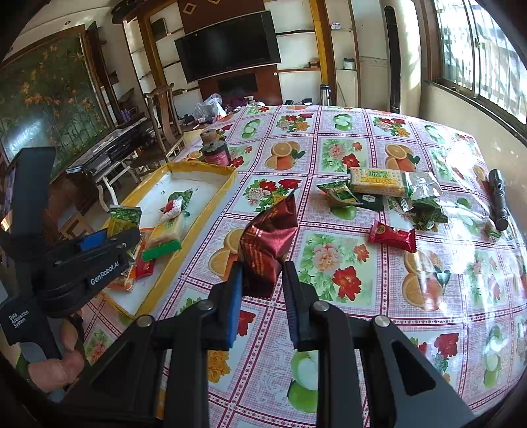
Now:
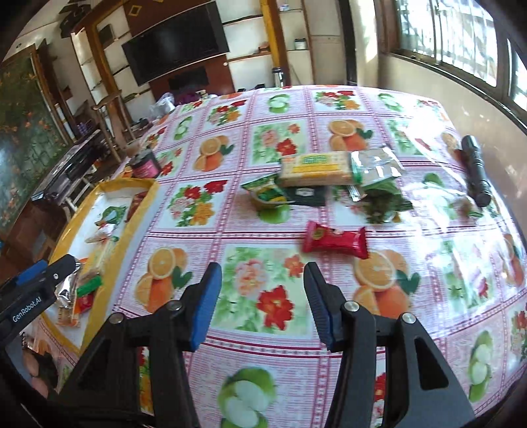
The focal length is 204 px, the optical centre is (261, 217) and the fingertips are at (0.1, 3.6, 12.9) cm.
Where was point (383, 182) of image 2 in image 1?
[427, 199]
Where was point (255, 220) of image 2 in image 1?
[328, 214]
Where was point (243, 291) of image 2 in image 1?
[321, 268]
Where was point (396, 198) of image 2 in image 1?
[437, 211]
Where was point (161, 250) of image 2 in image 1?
[239, 229]
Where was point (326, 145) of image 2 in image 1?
[383, 164]
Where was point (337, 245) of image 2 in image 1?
[395, 239]
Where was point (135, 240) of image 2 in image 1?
[212, 218]
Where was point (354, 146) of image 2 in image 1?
[405, 168]
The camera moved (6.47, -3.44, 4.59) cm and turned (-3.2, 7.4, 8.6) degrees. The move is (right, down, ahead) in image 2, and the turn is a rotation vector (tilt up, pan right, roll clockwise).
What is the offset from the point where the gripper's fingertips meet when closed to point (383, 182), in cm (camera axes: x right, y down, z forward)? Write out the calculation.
In image 1: (427, 199)
Lens distortion: too large to triangulate
Depth by eye ~ 21.8 cm
Right of the camera ~ 15.2 cm
Down from the camera ~ -4.3 cm
From the fingertips = (right, down, depth) - fingertips = (15.2, -4.3, 21.8) - (0.1, 3.6, 12.9) = (15.1, -7.9, 8.9) cm
Between the fingers? no
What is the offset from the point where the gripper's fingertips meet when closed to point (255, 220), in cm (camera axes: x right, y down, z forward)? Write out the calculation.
In image 1: (328, 214)
Lens distortion: too large to triangulate
Depth by eye ~ 24.2 cm
Right of the camera = (x - centre x) * depth / focal length = (255 - 261) * 24.2 / 204 = -0.7 cm
Down from the camera = (y - centre y) * depth / focal length = (220 - 217) * 24.2 / 204 = 0.4 cm
From the fingertips = (right, down, depth) - fingertips = (-0.7, 0.4, 24.2) - (0.1, 3.6, 12.9) = (-0.8, -3.2, 11.3) cm
Between the fingers? no
